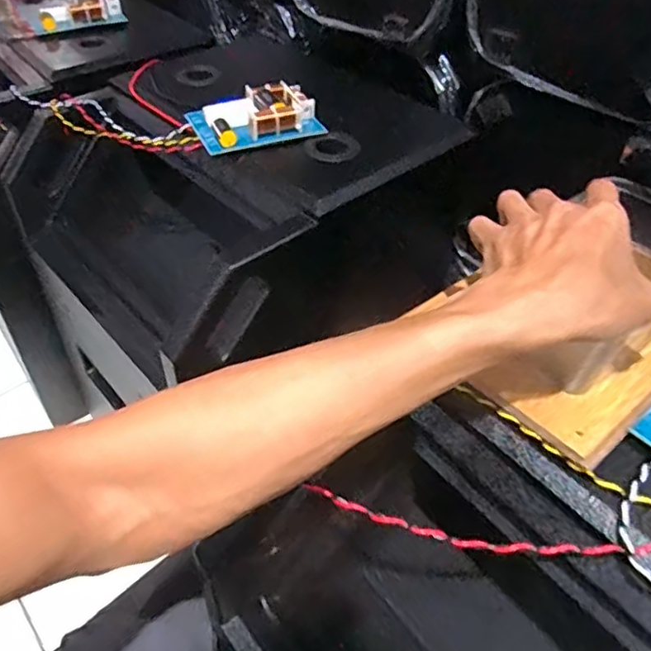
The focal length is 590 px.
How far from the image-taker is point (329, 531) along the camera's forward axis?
503mm

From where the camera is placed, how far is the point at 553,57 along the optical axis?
2.663ft

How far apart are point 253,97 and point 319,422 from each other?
22.50 inches

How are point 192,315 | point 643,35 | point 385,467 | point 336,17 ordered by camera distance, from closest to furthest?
point 385,467 → point 192,315 → point 643,35 → point 336,17

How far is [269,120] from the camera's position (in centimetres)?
69.1

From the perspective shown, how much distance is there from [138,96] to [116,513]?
2.255 ft

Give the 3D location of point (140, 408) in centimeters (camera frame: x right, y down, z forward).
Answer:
(-9.3, 4.1, 29.3)

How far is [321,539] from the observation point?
504 millimetres

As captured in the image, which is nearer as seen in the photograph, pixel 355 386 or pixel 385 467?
pixel 355 386

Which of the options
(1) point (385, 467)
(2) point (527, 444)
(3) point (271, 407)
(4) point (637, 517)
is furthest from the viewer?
(1) point (385, 467)

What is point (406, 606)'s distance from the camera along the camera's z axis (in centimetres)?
55.5

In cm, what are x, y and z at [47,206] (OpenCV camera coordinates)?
(-42.0, -17.9, 86.3)

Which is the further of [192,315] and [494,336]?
[192,315]

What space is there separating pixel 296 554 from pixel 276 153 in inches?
17.40

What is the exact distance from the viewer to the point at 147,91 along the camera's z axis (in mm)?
806

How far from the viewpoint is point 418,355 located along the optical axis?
0.309 metres

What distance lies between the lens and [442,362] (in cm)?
30.9

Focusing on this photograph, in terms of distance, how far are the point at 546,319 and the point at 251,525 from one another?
30.1 cm

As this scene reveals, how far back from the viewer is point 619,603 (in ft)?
1.250

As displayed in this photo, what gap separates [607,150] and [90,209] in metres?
0.751

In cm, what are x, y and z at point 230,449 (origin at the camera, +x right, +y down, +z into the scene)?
(-4.6, 6.0, 28.8)

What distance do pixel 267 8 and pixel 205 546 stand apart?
1036 millimetres
